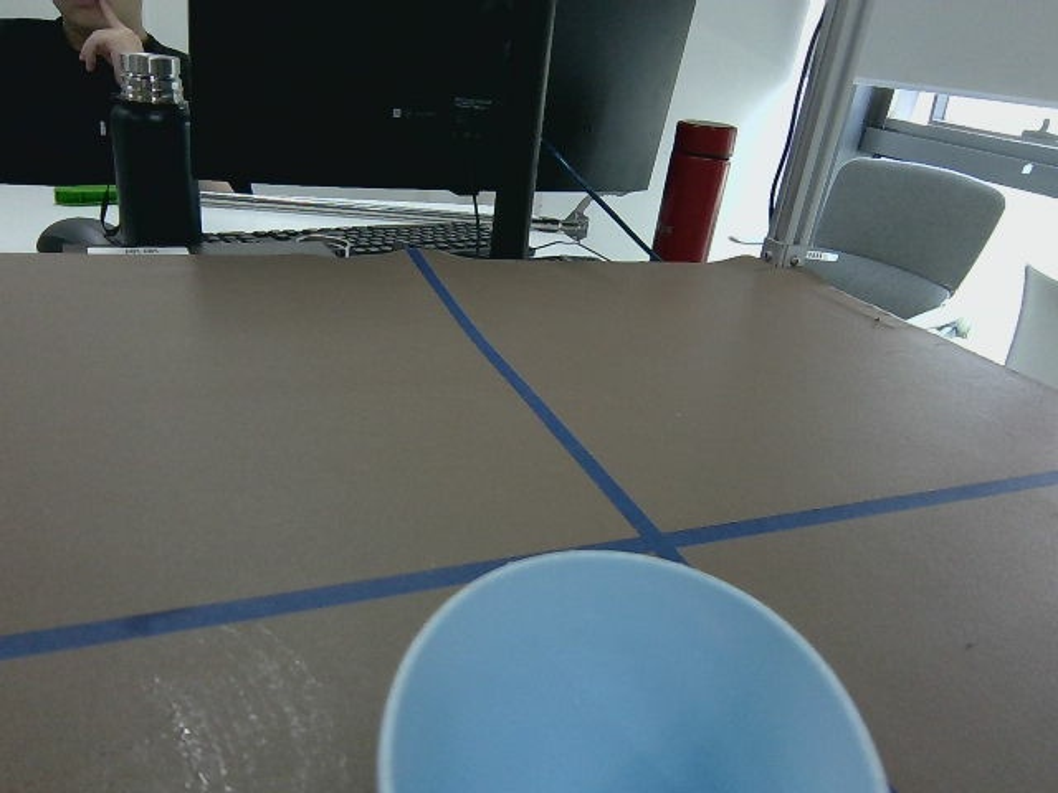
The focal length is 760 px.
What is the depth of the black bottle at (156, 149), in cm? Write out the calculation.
Actual size ≈ 6.1 cm
Edges: (114, 153), (188, 147)
Size in the image = sqrt((188 - 114)^2 + (153 - 147)^2) = 74 px
Distance = focal length * actual size / size in the image = 760 * 6.1 / 74 = 62.6 cm
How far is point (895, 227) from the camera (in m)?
1.79
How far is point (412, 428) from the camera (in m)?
0.37
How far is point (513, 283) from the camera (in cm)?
61.5
